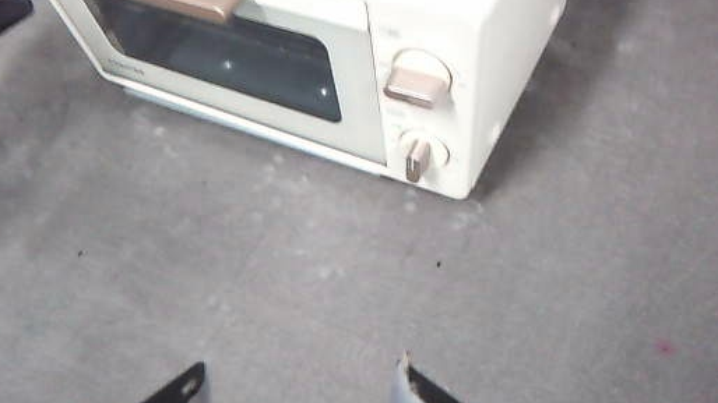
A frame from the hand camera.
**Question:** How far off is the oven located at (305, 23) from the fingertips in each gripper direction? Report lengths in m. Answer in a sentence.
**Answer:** In the tool frame, the oven located at (305, 23) is offset from the fingertips by 0.003 metres to the right, 0.067 metres up and 0.295 metres forward.

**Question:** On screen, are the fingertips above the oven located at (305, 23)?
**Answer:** No.

